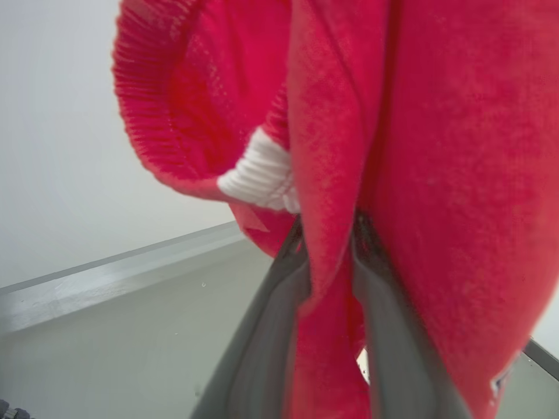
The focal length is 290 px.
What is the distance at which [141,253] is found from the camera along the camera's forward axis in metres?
0.690

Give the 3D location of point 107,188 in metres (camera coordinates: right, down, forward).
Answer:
(-0.335, -0.039, 0.616)

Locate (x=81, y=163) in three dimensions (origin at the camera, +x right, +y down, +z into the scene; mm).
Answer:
(-356, -81, 573)

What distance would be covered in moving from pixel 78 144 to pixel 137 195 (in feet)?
0.474

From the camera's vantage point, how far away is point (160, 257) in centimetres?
69.3

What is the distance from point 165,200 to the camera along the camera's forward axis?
0.702 metres

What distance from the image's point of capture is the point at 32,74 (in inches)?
19.04

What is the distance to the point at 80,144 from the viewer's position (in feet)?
1.818

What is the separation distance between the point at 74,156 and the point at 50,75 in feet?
0.430

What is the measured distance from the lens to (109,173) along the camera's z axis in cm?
60.4

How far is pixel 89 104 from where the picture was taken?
1.729ft

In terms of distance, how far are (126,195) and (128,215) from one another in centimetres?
4.4

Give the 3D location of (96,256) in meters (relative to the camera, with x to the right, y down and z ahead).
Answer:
(-0.385, 0.103, 0.657)

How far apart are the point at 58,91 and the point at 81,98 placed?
3.1cm

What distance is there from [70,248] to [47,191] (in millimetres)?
124

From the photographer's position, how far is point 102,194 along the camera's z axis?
2.022ft

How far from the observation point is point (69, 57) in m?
0.493
